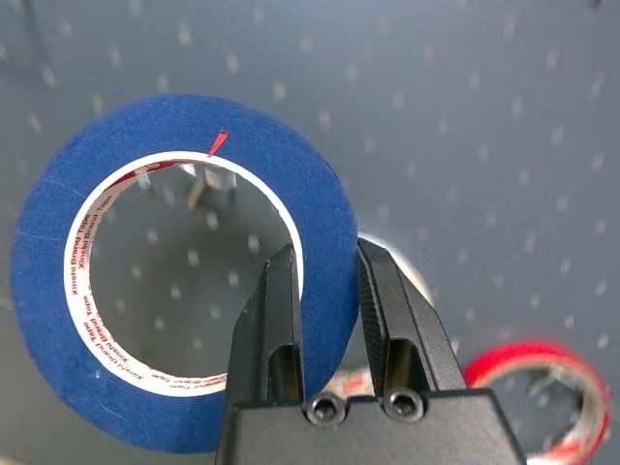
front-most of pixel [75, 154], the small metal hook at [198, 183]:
pixel [75, 154]
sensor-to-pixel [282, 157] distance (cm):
10.8
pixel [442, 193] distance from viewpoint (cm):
21.4
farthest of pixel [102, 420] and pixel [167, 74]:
pixel [167, 74]
